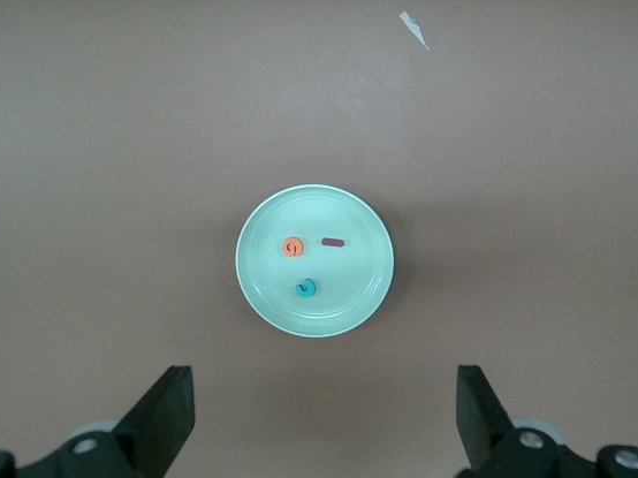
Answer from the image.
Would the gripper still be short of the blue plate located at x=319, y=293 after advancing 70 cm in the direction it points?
no

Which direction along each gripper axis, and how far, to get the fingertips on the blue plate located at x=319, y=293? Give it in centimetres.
left: 3.7 cm, down: 8.8 cm, forward: 41.5 cm

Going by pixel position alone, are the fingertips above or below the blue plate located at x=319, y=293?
below

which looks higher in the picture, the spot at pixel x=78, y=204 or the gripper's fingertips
the spot at pixel x=78, y=204

